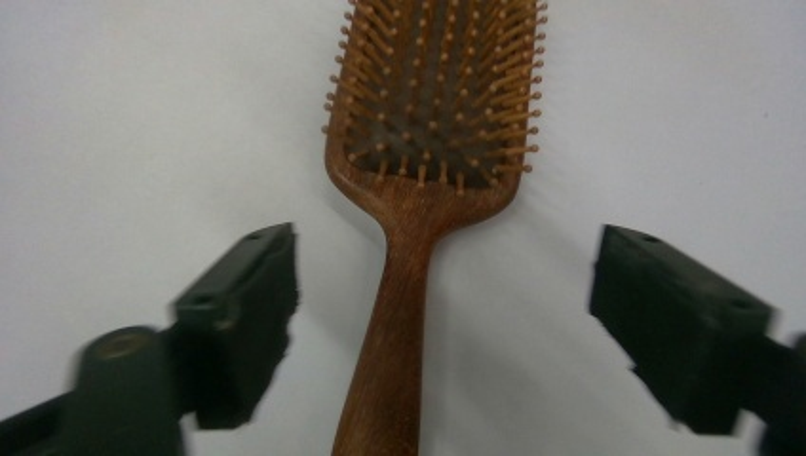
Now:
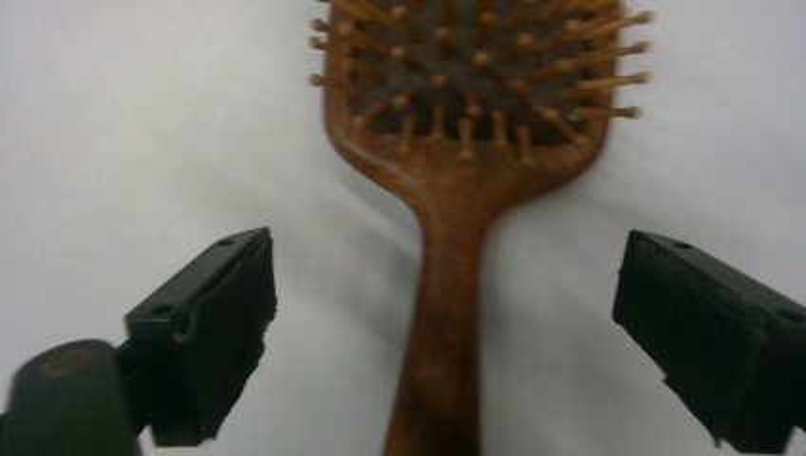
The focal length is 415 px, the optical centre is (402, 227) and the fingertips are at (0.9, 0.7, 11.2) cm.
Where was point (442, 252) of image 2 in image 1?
[400, 254]
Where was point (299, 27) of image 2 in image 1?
[311, 98]
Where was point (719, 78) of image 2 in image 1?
[591, 157]
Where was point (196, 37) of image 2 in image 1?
[236, 95]
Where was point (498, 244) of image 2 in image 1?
[442, 259]
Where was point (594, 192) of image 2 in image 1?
[510, 228]
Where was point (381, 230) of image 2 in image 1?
[355, 246]
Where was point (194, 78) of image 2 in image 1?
[231, 123]
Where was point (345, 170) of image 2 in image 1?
[335, 195]
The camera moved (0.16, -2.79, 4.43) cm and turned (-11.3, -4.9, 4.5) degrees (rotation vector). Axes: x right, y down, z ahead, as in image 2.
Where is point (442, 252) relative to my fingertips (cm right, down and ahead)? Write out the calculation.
Match in image 1: (400, 254)
Lens distortion: small
With the camera's turn undone = (400, 254) rotated by (11.3, 4.9, -4.5) degrees = (435, 170)
Shift in y = 170 − 252 = -82 px
Pixels from centre = 170 − 227 = -57 px
Depth = (focal length × move down − pixels from centre × move ahead) ÷ shift = (415 × (-2.79) − (-57) × 4.43) ÷ (-82) = (-1157.85 − (-252.51)) ÷ (-82) = -905.34 ÷ (-82) = 11.0 cm
Right of the camera = (x − centre x) × depth ÷ focal length = (442 − 402) × 11.0 ÷ 415 = 1.1 cm
Down from the camera = (y − centre y) × depth ÷ focal length = (252 − 227) × 11.0 ÷ 415 = 0.7 cm
From the fingertips = (right, down, depth) − fingertips = (1.1, 0.7, 11.0) − (0.9, 0.7, 11.2) = (0.2, 0.0, -0.2) cm
Is that point where the fingertips would close? yes
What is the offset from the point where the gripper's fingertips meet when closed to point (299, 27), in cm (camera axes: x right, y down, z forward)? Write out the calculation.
Match in image 1: (311, 98)
Lens distortion: small
With the camera's turn undone = (311, 98) rotated by (11.3, 4.9, -4.5) degrees = (328, 11)
Shift in x = 328 − 299 = 29 px
Pixels from centre = 328 − 402 = -74 px
Depth = (focal length × move right − pixels from centre × move ahead) ÷ shift = (415 × 0.16 − (-74) × 4.43) ÷ 29 = (66.4 − (-327.82)) ÷ 29 = 394.22 ÷ 29 = 13.6 cm
Right of the camera = (x − centre x) × depth ÷ focal length = (299 − 402) × 13.6 ÷ 415 = -3.4 cm
Down from the camera = (y − centre y) × depth ÷ focal length = (27 − 227) × 13.6 ÷ 415 = -6.6 cm
From the fingertips = (right, down, depth) − fingertips = (-3.4, -6.6, 13.6) − (0.9, 0.7, 11.2) = (-4.3, -7.3, 2.4) cm
Is that point where the fingertips would close? no
